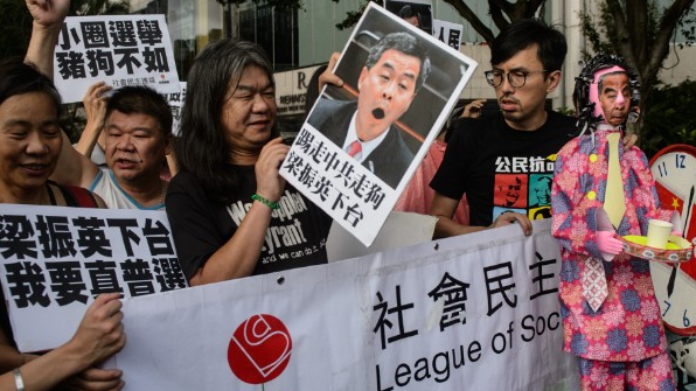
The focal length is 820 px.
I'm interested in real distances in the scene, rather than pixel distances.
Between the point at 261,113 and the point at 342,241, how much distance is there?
0.62m

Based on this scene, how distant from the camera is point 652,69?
27.5 feet

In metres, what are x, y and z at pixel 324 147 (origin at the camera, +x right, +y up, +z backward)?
(-0.07, 0.14, -2.32)

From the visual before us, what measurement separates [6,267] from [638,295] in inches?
79.7

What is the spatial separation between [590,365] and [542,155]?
2.82 feet

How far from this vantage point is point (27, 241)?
2099 mm

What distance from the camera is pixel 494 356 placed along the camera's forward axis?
9.45 ft

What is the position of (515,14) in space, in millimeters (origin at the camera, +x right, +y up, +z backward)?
(2004, 2164, -9726)

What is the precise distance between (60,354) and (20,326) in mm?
235

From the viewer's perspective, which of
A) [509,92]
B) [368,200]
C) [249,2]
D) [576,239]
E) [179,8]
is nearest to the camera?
[368,200]

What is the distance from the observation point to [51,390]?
6.75 feet

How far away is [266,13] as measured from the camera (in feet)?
85.8

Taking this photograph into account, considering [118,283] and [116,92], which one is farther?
[116,92]

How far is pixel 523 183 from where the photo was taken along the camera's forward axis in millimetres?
3254

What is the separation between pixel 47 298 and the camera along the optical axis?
2077 millimetres

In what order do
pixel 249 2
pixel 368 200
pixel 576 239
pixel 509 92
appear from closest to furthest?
pixel 368 200
pixel 576 239
pixel 509 92
pixel 249 2

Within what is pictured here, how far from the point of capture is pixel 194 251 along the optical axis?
2.33m

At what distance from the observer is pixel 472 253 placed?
2850 mm

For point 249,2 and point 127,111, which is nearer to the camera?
point 127,111

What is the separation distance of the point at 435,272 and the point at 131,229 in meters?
0.99

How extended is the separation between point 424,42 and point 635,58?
21.6ft

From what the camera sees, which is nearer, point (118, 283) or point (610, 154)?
point (118, 283)

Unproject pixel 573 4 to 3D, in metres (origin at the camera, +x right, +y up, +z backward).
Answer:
(5.00, 4.24, -17.99)
